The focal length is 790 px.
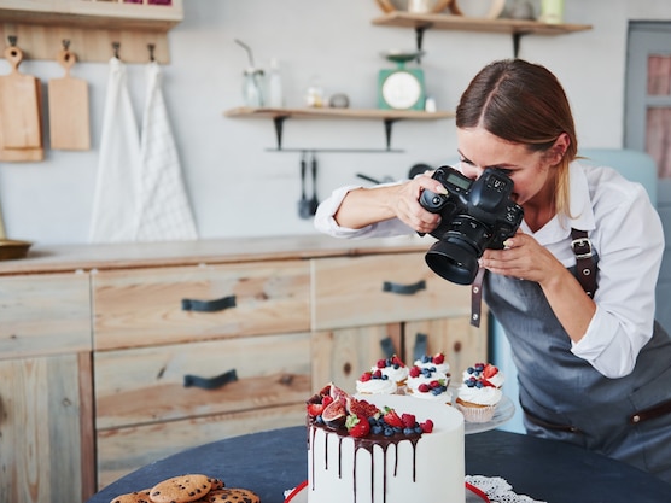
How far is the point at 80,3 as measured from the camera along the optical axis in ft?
8.62

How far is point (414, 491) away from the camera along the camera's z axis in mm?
1075

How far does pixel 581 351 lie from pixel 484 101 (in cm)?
47

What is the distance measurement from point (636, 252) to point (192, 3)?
2141 millimetres

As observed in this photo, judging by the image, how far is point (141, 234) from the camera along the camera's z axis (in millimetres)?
2970

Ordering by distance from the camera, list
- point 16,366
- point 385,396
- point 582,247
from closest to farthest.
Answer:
point 385,396 → point 582,247 → point 16,366

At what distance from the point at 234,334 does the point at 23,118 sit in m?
1.08

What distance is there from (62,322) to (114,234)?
64 centimetres

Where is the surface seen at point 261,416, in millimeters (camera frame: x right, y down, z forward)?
(-245, 547, 2621)

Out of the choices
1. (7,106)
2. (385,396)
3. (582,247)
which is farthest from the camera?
(7,106)

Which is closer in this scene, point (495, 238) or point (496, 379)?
point (495, 238)

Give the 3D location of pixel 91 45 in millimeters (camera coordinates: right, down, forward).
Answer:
(-884, -747, 2879)

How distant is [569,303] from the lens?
1.38 m

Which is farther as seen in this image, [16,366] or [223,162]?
[223,162]

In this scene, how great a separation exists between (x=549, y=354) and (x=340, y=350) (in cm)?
122

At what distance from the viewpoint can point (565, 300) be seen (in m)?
1.38

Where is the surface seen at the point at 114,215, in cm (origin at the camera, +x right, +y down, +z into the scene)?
(-82, -13, 294)

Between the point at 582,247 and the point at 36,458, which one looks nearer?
the point at 582,247

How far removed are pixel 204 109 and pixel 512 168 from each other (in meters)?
1.91

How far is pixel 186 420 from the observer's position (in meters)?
2.52

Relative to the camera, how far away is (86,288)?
2.39 meters

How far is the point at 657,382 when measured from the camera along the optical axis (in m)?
1.59

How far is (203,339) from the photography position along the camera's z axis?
253cm
